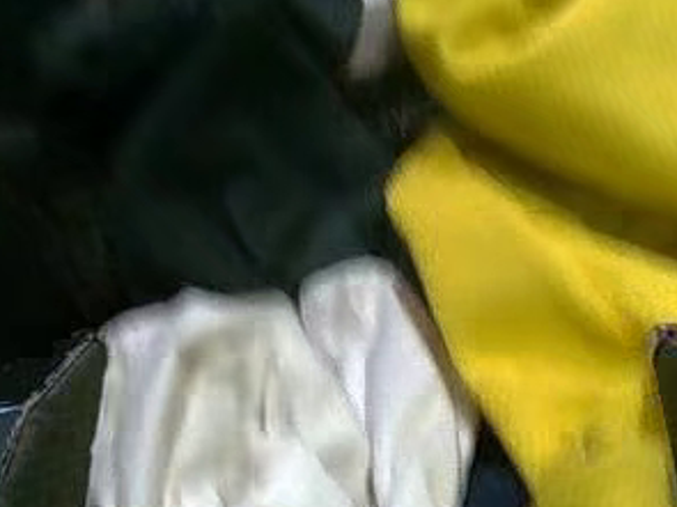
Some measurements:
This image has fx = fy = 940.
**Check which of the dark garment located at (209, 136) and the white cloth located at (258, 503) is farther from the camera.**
the dark garment

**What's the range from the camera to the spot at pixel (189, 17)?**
21.2 cm

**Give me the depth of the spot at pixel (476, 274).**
17.2 cm

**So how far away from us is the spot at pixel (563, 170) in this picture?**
18.5 cm

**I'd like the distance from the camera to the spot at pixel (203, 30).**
20.5 cm

